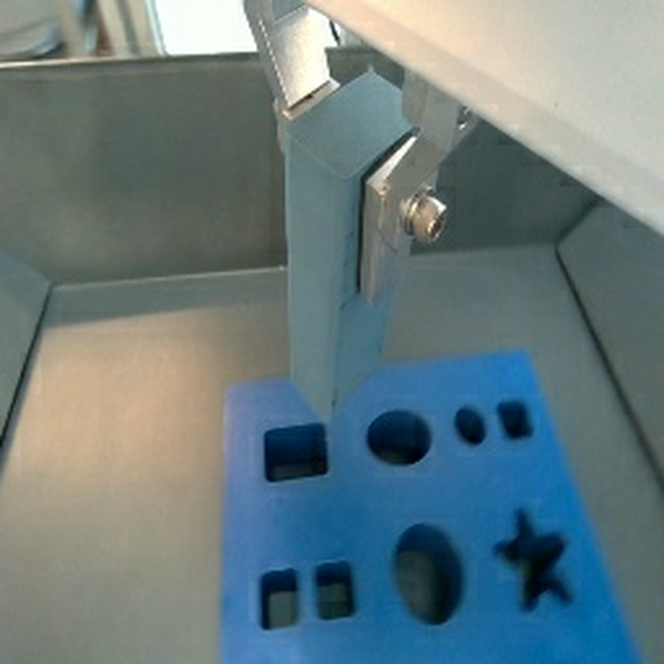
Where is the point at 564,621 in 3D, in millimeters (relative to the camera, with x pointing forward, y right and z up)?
(226, 135, -123)

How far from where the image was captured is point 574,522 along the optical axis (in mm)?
251

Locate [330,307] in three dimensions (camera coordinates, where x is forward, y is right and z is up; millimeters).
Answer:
(145, 2, 7)

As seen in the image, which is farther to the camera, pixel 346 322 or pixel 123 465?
pixel 123 465

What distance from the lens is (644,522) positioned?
300mm

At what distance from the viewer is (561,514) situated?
0.831 ft

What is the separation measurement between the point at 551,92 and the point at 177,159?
0.338 meters

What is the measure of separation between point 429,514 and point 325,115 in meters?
0.198

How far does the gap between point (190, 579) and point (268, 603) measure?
62 mm

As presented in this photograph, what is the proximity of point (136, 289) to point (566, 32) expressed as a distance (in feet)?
1.323

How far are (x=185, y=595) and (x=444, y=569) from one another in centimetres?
17.5

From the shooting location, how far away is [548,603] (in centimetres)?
23.1

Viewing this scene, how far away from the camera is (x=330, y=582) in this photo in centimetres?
25.8

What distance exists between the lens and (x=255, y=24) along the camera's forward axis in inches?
4.51

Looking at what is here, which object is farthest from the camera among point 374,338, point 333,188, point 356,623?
point 356,623

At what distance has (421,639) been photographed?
0.222 metres

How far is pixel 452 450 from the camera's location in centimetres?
27.2

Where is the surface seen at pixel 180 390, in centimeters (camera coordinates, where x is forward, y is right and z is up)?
(34.6, -12.4, -3.8)

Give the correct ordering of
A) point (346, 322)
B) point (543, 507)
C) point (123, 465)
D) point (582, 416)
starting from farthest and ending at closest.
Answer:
point (582, 416) > point (123, 465) > point (543, 507) > point (346, 322)

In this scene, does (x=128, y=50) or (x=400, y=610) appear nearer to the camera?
(x=400, y=610)

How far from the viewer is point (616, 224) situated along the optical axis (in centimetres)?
37.5

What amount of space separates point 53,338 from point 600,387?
1.617 feet
